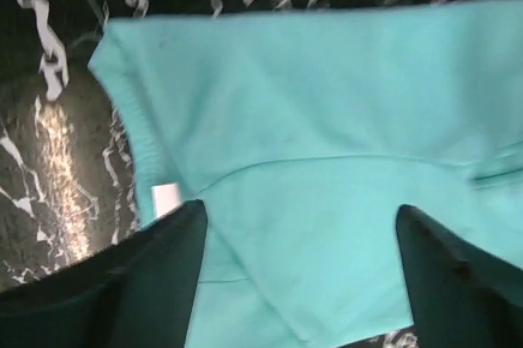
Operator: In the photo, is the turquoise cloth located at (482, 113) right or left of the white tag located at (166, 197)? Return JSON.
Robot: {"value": "right"}
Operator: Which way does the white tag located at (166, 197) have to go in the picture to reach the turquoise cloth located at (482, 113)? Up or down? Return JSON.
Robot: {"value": "up"}
